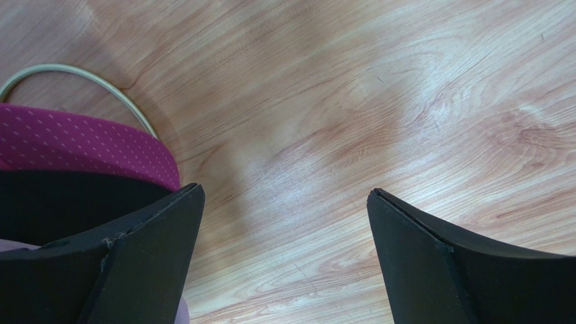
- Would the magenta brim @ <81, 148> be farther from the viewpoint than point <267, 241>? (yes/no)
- No
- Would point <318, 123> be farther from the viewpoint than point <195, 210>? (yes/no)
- Yes
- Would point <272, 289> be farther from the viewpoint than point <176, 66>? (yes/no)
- Yes
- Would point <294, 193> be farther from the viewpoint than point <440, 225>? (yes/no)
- Yes
